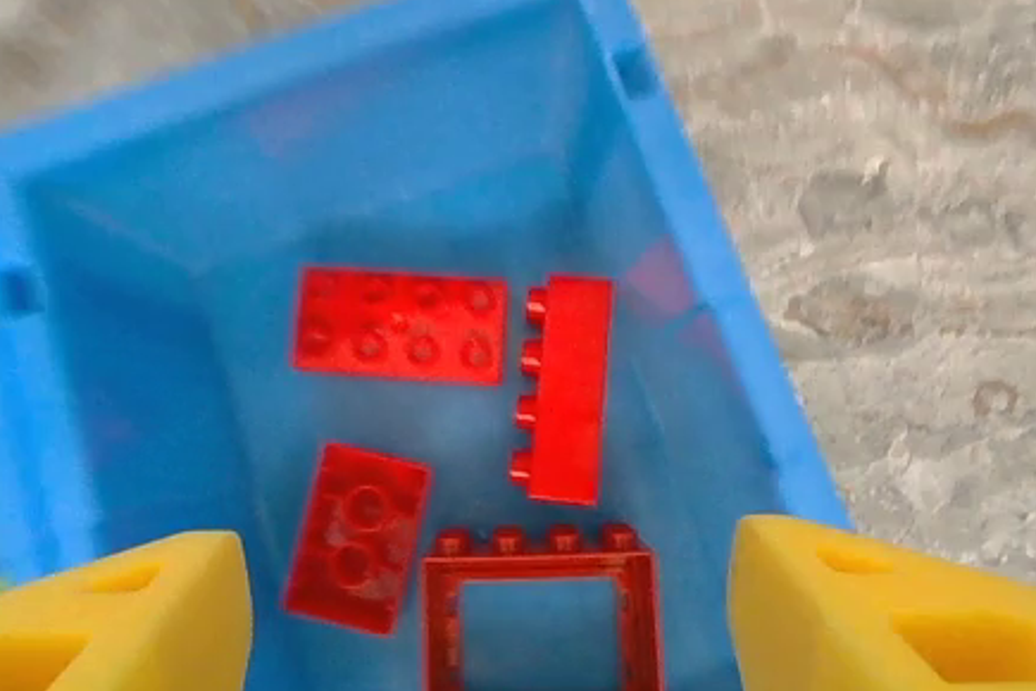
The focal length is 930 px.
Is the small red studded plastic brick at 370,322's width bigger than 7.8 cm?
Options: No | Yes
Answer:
No
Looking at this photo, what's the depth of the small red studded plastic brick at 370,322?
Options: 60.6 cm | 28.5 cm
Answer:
28.5 cm
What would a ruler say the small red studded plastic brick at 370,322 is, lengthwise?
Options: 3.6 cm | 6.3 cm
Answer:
6.3 cm
